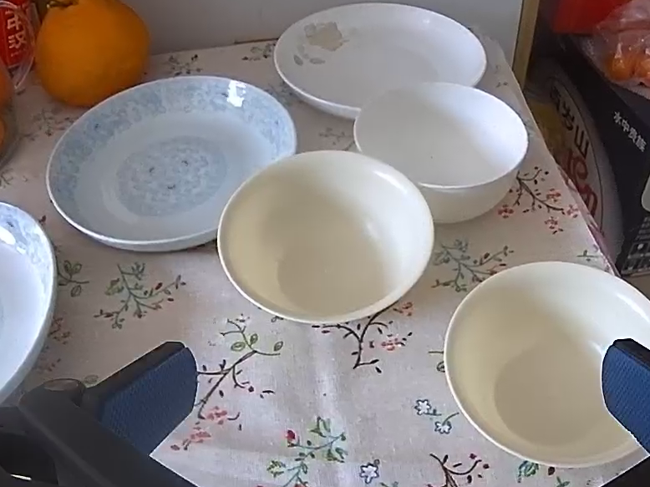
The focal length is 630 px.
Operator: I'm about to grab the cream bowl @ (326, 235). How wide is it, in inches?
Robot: 4.6 inches
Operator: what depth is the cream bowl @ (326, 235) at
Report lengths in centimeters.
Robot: 37.5 centimeters
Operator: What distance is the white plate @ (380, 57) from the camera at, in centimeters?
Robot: 54.4 centimeters
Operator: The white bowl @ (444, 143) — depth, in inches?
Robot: 17.5 inches
